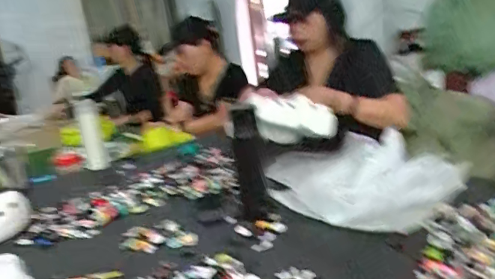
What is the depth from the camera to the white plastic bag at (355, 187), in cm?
93.5
